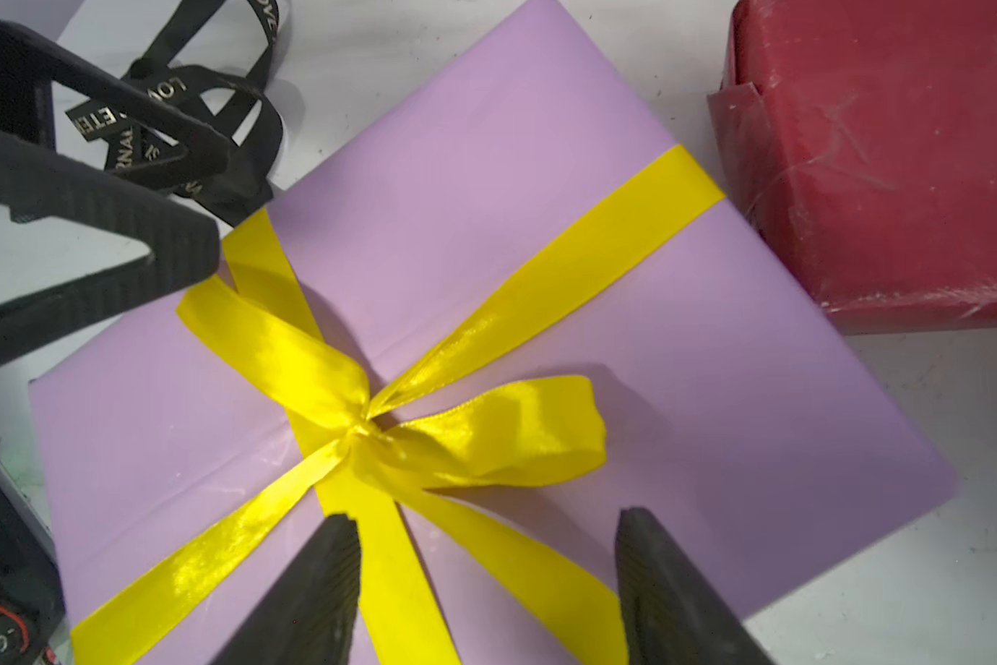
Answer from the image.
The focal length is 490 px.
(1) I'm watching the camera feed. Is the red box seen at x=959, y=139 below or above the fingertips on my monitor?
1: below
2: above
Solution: 2: above
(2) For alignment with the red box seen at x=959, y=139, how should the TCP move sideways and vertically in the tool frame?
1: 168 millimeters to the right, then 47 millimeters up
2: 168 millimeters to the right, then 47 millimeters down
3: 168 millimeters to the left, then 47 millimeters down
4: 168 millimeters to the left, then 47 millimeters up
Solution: 1: 168 millimeters to the right, then 47 millimeters up
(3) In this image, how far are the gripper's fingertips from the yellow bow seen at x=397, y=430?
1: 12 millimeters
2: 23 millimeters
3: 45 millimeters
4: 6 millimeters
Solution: 3: 45 millimeters
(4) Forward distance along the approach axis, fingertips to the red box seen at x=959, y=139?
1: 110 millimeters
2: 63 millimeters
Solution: 1: 110 millimeters
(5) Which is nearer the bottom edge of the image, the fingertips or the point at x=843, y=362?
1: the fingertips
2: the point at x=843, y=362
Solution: 1: the fingertips
